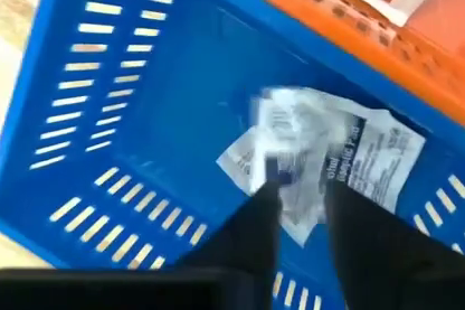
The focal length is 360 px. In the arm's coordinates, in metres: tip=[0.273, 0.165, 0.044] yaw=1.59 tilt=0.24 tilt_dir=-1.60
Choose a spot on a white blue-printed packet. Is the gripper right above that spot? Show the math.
White blue-printed packet: pixel (286, 141)
Where the gripper would land: (314, 146)
Offset right in the image ~ -0.011 m
Offset up in the image ~ 0.002 m
Image right, in the arm's axes = (cos(yaw), sin(yaw)) = (cos(1.59), sin(1.59)) = (-0.019, 1.000)
Image up, in the arm's axes = (-sin(yaw), cos(yaw)) = (-1.000, -0.019)
Move = offset right * image right + offset up * image up = -0.011 * (-0.019, 1.000) + 0.002 * (-1.000, -0.019) = (-0.002, -0.011) m
New position = tip + move = (0.273, 0.165) + (-0.002, -0.011) = (0.271, 0.154) m
Distance to move = sqrt((-0.002)**2 + (-0.011)**2) = 0.011 m
Lined up (within 0.02 m)? 0.011 < 0.02, so yes
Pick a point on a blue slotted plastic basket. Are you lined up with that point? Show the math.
Blue slotted plastic basket: pixel (107, 106)
Where the gripper would land: (314, 146)
Offset right in the image ~ -0.083 m
Offset up in the image ~ 0.015 m
Image right, in the arm's axes = (cos(yaw), sin(yaw)) = (cos(1.59), sin(1.59)) = (-0.019, 1.000)
Image up, in the arm's axes = (-sin(yaw), cos(yaw)) = (-1.000, -0.019)
Move = offset right * image right + offset up * image up = -0.083 * (-0.019, 1.000) + 0.015 * (-1.000, -0.019) = (-0.013, -0.083) m
New position = tip + move = (0.273, 0.165) + (-0.013, -0.083) = (0.260, 0.082) m
Distance to move = sqrt((-0.013)**2 + (-0.083)**2) = 0.084 m
Lined up (within 0.02 m)? 0.084 >= 0.02, so no
